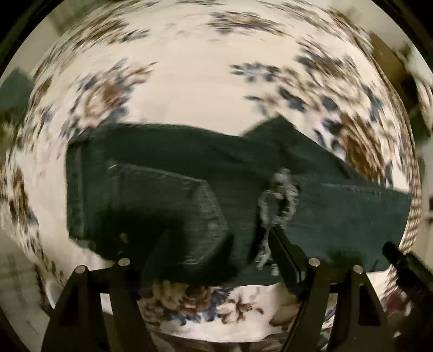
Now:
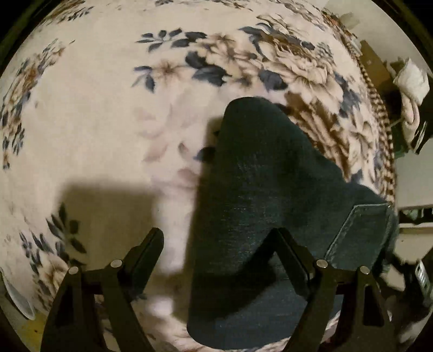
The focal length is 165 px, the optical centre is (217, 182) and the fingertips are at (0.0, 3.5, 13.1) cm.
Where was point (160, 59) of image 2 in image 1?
[263, 91]
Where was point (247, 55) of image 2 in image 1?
[309, 84]
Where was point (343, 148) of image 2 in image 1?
[377, 146]
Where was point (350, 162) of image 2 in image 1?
[383, 156]
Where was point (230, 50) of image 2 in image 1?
[299, 82]
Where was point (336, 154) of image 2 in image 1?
[373, 151]
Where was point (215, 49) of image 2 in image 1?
[291, 82]
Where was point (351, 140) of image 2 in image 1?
[381, 138]
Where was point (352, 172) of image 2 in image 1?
[386, 163]
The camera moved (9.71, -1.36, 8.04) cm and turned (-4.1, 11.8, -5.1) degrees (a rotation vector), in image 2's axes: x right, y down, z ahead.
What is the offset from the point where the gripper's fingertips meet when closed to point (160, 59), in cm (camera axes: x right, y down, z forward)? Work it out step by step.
In image 1: (263, 91)
Lens distortion: too large to triangulate
Depth by eye: about 13.7 cm
Right of the camera: about -6.3 cm
Down from the camera: about -13.6 cm
Offset = (right, down, depth) - fingertips = (-6.3, -13.6, 13.7) - (0.0, 3.5, 13.1) = (-6.3, -17.1, 0.6) cm
Would closing now pinch that exact spot? no
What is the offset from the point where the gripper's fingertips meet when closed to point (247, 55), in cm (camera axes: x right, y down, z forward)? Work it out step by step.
In image 1: (309, 84)
Lens distortion: too large to triangulate
Depth by eye: about 16.9 cm
Right of the camera: about 4.0 cm
Down from the camera: about -16.9 cm
Offset = (right, down, depth) - fingertips = (4.0, -16.9, 16.9) - (0.0, 3.5, 13.1) = (4.0, -20.4, 3.8) cm
Would closing now pinch that exact spot? no
